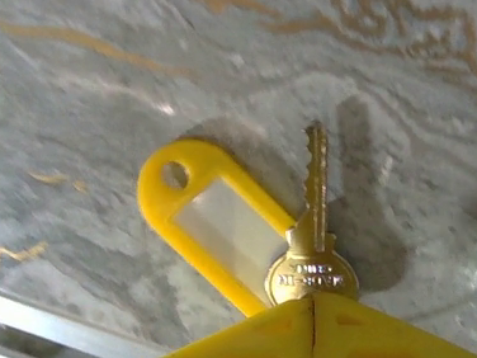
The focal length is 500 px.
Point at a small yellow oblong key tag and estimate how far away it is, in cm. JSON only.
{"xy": [199, 201], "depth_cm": 10.2}
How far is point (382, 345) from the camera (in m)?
0.072
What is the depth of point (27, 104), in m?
0.101
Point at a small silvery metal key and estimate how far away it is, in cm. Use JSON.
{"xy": [310, 268], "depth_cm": 9.6}
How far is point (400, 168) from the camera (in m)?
0.093
